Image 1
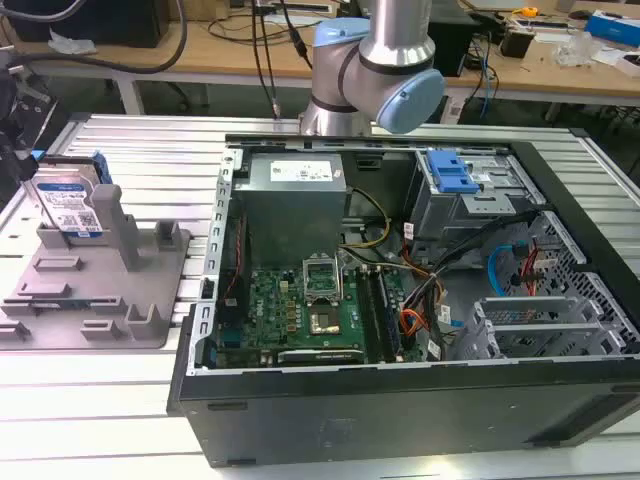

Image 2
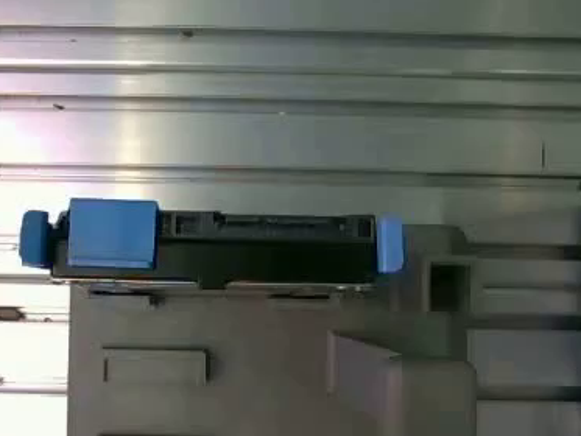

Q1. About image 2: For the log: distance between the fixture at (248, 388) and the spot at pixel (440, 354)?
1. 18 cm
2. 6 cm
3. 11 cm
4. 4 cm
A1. 3

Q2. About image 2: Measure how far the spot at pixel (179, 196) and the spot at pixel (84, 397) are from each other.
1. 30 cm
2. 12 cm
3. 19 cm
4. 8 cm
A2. 2

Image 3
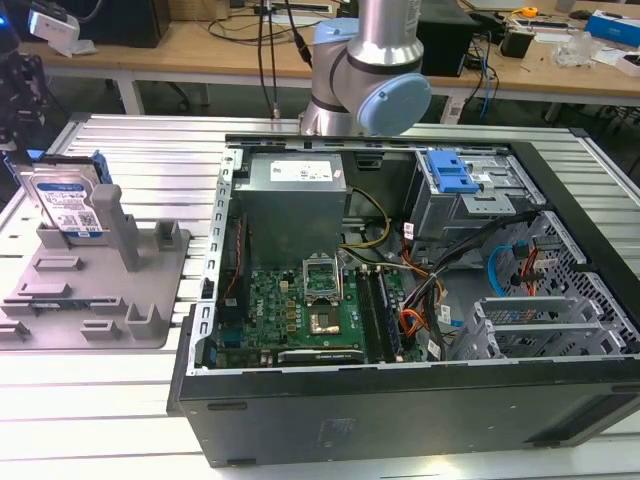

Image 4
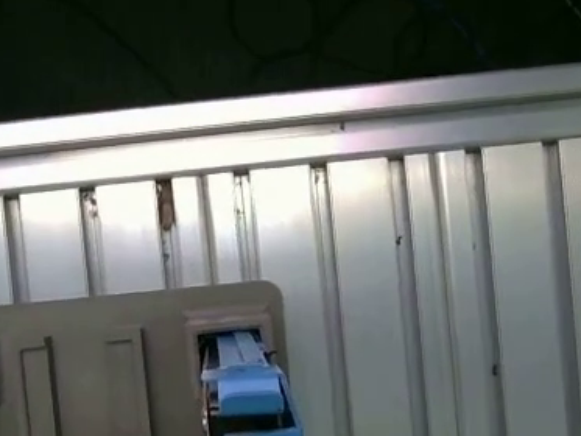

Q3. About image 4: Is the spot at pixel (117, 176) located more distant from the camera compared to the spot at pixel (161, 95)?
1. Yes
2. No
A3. 2

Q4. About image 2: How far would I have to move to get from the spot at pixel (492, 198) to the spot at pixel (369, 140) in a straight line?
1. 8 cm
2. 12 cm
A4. 1

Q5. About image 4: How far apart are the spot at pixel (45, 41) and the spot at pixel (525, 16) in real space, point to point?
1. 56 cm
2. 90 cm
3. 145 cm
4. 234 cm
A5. 2

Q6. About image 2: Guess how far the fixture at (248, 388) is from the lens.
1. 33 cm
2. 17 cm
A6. 1

